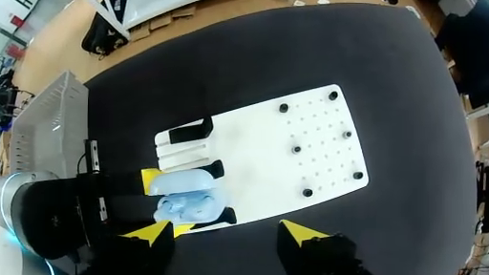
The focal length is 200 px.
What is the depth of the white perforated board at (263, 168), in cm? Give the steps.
Physical span ≈ 15.7 cm
Edge pixels: (246, 107), (276, 215)
Span in pixels = √((276 − 246)² + (215 − 107)²) = 112 px
Depth = focal length × physical span / span in pixels = 200 × 15.7 / 112 = 28.0 cm
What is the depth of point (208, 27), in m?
0.323
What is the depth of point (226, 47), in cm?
31.0
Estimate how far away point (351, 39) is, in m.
0.279
